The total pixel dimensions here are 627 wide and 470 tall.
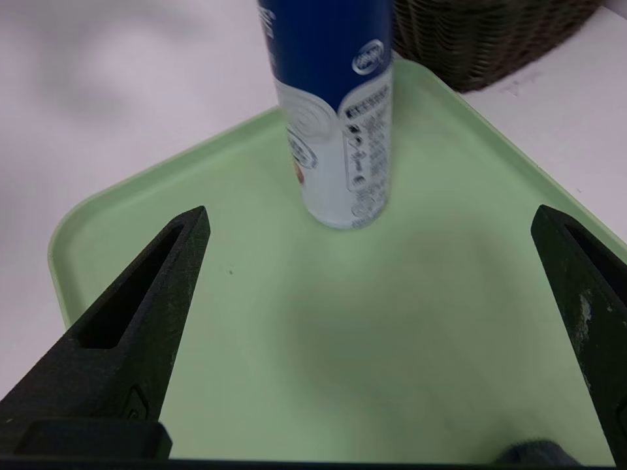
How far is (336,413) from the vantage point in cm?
19.9

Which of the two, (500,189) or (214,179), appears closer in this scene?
(500,189)

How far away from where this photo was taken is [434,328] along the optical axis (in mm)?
214

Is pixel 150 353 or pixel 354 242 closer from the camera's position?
pixel 150 353

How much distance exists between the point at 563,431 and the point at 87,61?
0.422 metres

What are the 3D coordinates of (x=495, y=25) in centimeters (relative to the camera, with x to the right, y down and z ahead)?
(9.9, -11.4, 22.6)

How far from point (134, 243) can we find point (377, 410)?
0.171 metres

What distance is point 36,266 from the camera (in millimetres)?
265

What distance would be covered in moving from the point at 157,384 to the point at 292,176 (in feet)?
0.662

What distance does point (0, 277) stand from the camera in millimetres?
263

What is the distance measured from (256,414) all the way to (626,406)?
16.4cm

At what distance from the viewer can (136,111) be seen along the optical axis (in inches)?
12.80

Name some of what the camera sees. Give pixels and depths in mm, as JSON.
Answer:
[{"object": "green tray", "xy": [303, 340], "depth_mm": 219}, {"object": "yogurt drink bottle", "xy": [336, 111], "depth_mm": 161}]

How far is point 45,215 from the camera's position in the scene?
284 millimetres

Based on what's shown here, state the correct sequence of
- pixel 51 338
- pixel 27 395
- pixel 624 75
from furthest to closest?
pixel 624 75, pixel 51 338, pixel 27 395

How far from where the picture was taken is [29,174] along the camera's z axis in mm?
305

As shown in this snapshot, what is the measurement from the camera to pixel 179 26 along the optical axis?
37.6 centimetres

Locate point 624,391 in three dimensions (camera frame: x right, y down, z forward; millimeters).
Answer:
(58, 29, 75)
